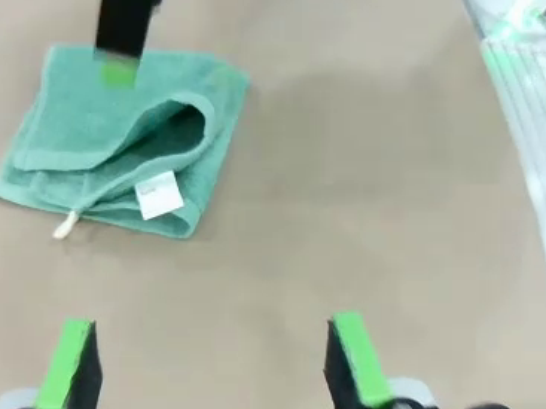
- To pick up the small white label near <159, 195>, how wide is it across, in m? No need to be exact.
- Around 0.03 m across.
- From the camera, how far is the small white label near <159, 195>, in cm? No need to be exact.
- 43 cm.
